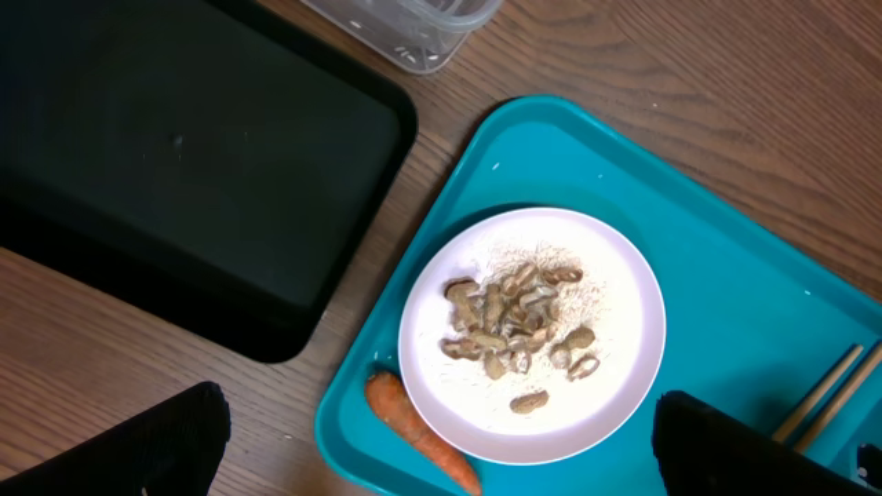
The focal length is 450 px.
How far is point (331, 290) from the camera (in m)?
0.30
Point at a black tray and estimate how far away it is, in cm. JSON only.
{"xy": [84, 240], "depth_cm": 28.7}
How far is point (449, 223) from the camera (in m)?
0.30
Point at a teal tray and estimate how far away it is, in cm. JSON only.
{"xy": [766, 317], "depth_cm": 33.9}
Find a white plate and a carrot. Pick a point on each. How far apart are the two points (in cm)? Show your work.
White plate: at (556, 228), depth ≈ 30.1 cm
Carrot: at (390, 404), depth ≈ 29.6 cm
Gap across the image ≈ 16.1 cm
Depth gap = 30.1 - 29.6 = 0.5 cm
Distance = √(gap across the image² + depth gap²) = √(16.1² + 0.5²) = 16.1 cm
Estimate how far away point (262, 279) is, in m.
0.30
